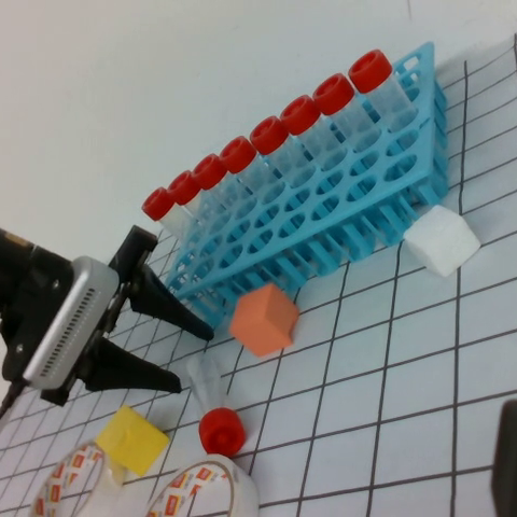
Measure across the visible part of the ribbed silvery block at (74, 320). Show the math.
Actual size ~ 8.6 cm
Endpoints: (44, 389), (100, 262)
Apparent size = sqrt((100 - 44)**2 + (389 - 262)**2) = 139 px
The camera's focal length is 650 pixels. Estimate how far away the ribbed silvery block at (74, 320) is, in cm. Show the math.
Distance from the camera = focal length * actual size / apparent size = 650 * 8.6 / 139 = 40.2 cm
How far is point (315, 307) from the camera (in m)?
0.497
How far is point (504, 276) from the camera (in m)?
0.393
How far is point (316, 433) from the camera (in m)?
0.404
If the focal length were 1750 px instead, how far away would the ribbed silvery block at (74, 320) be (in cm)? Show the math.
Distance from the camera = focal length * actual size / apparent size = 1750 * 8.6 / 139 = 108.3 cm
